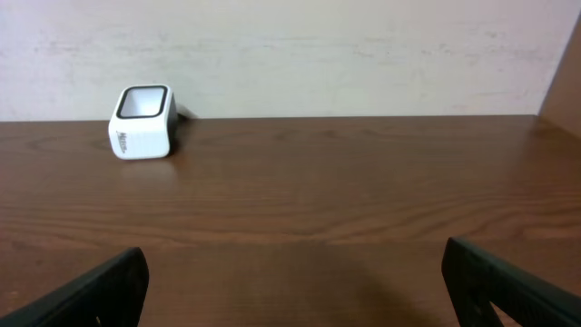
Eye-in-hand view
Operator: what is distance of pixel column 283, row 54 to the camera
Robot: 554 mm
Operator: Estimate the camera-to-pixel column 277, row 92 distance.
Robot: 591 mm
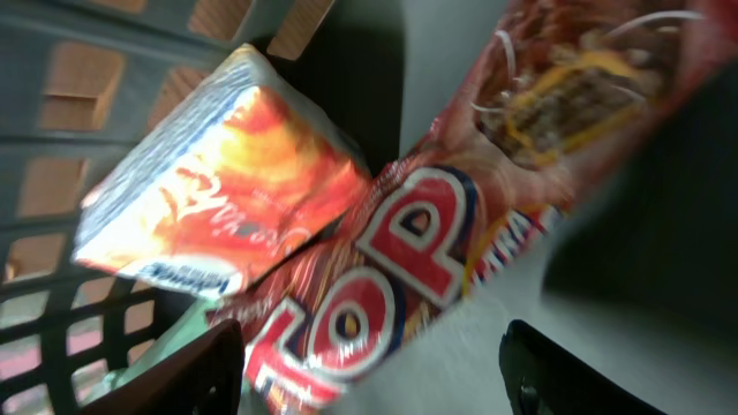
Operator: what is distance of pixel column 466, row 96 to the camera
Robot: 93 mm
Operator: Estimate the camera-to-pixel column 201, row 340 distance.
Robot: 79 mm
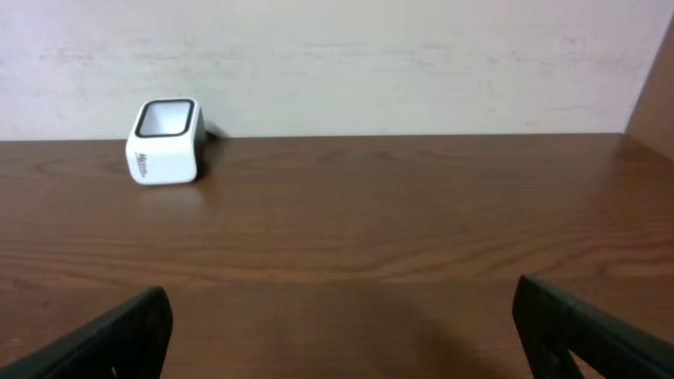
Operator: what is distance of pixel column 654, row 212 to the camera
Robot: 412 mm
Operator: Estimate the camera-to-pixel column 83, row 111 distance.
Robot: 583 mm
